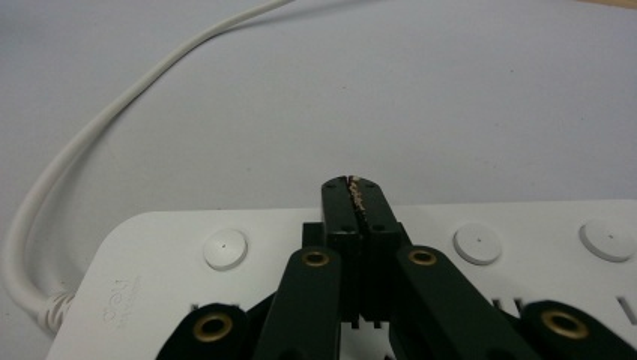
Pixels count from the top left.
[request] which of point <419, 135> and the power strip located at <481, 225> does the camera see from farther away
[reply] Between point <419, 135> and the power strip located at <481, 225>, the one lying at greater depth is point <419, 135>.
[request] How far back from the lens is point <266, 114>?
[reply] Point <266, 114> lies at roughly 20.1 centimeters from the camera.
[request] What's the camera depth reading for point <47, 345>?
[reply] The photo places point <47, 345> at a depth of 12.0 centimeters.
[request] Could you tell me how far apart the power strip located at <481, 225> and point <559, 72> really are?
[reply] The straight-line distance between the power strip located at <481, 225> and point <559, 72> is 17.7 centimeters.
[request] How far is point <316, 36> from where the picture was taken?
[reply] The scene depth at point <316, 36> is 26.0 centimeters.
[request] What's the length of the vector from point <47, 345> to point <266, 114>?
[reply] Taking depth into account, point <47, 345> and point <266, 114> are 14.7 centimeters apart.
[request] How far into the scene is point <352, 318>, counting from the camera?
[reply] The z-distance from the camera to point <352, 318> is 7.7 centimeters.
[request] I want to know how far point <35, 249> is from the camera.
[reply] Along the camera's viewing axis, point <35, 249> is 14.5 centimeters out.
